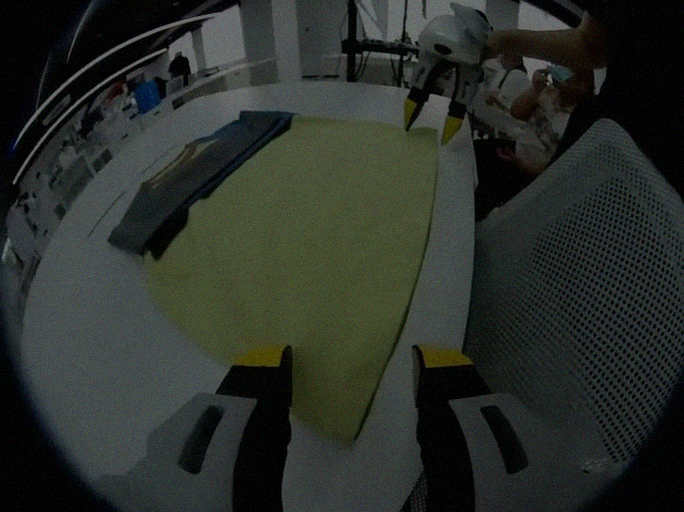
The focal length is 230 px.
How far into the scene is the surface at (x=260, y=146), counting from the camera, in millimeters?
about 275 millimetres
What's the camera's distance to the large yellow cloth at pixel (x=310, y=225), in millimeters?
about 185 millimetres
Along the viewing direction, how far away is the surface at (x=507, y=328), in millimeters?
about 121 millimetres
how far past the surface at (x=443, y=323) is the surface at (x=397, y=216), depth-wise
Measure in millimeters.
about 55 millimetres
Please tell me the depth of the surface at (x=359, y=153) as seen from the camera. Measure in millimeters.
about 256 millimetres
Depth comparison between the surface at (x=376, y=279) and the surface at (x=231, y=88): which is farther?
the surface at (x=231, y=88)
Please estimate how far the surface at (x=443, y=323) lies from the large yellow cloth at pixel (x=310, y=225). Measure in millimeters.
about 127 millimetres
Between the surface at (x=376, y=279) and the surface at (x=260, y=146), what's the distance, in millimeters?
about 250 millimetres
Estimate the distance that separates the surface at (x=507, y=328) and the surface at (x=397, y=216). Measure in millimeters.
about 127 millimetres
